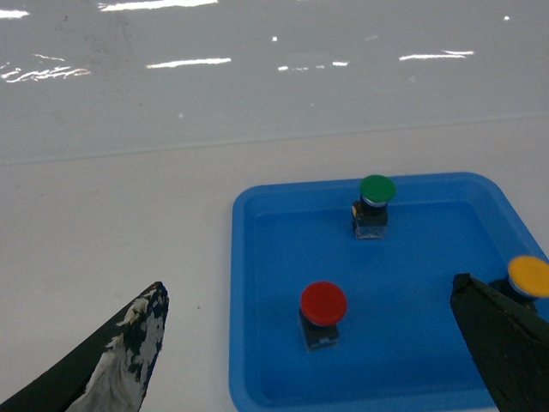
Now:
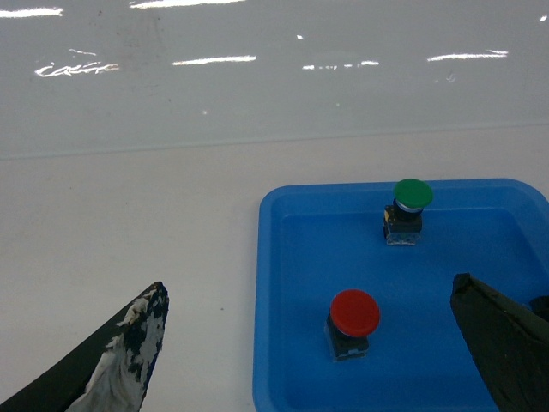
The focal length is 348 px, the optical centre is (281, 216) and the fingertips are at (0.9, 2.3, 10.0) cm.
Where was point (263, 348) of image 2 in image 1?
[238, 342]
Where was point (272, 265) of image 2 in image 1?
[245, 263]
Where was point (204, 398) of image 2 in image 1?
[182, 396]
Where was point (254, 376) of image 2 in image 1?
[230, 370]
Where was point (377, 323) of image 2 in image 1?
[344, 311]
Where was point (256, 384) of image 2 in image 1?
[233, 379]
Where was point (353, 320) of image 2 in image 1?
[322, 310]
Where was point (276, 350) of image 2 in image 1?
[251, 344]
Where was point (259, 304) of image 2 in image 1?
[233, 300]
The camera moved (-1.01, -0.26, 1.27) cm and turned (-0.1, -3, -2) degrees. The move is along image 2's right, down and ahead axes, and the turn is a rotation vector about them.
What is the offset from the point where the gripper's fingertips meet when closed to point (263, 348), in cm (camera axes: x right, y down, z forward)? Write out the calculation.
Match in image 1: (238, 342)
Lens distortion: small
Corrected for the turn = (238, 342) rotated by (0.1, 3, 2) degrees = (252, 339)
Disparity in x = 252 − 263 = -11 px
Pixels from centre = 252 − 281 = -29 px
Depth = (focal length × move right − pixels from centre × move ahead) / disparity = (348 × (-1.01) − (-29) × 1.27) / (-11) = (-351.48 − (-36.83)) / (-11) = -314.65 / (-11) = 28.6 cm
Right of the camera = (x − centre x) × depth / focal length = (263 − 281) × 28.6 / 348 = -1.5 cm
Down from the camera = (y − centre y) × depth / focal length = (348 − 216) × 28.6 / 348 = 10.8 cm
Offset = (right, down, depth) − fingertips = (-1.5, 10.8, 28.6) − (0.9, 2.3, 10.0) = (-2.4, 8.5, 18.6) cm
Between the fingers? no
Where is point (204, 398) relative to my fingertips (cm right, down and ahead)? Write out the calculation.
Match in image 1: (182, 396)
Lens distortion: small
Corrected for the turn = (182, 396) rotated by (0.1, 3, 2) degrees = (195, 390)
Disparity in x = 195 − 204 = -9 px, too small to triangulate
Estimated depth ≈ 29.9 cm
Right of the camera = (x − centre x) × depth / focal length = (204 − 281) × 29.9 / 348 = -6.6 cm
Down from the camera = (y − centre y) × depth / focal length = (398 − 216) × 29.9 / 348 = 15.6 cm
Offset = (right, down, depth) − fingertips = (-6.6, 15.6, 29.9) − (0.9, 2.3, 10.0) = (-7.5, 13.3, 19.9) cm
Between the fingers? no
